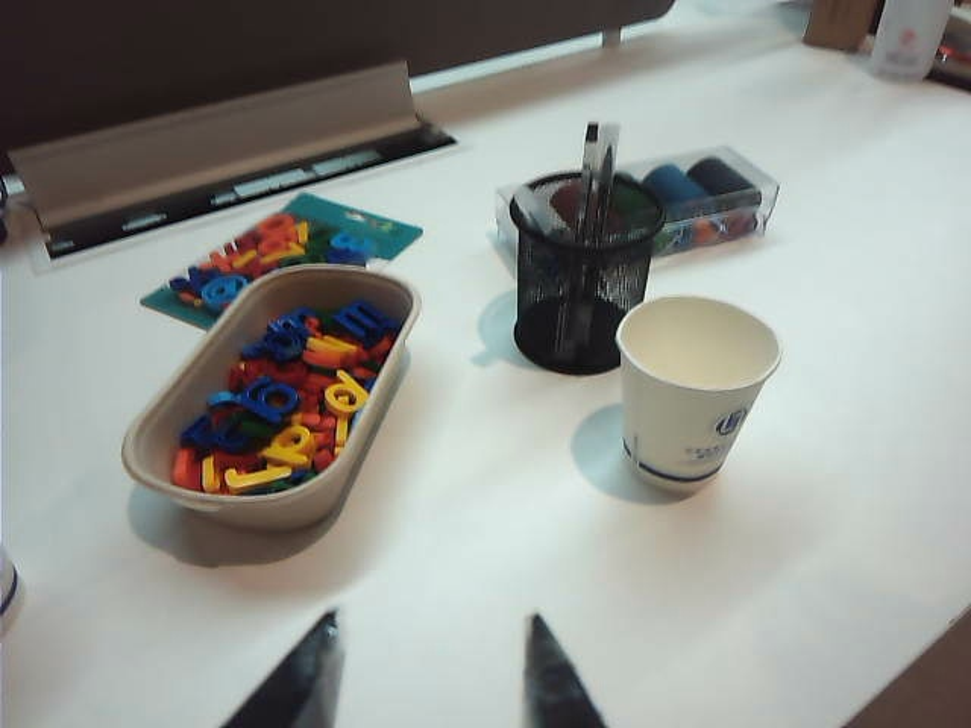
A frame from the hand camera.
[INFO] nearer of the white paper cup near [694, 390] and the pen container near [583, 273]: The white paper cup.
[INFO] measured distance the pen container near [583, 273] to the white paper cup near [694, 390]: 111 mm.
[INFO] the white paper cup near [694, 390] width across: 67 mm.
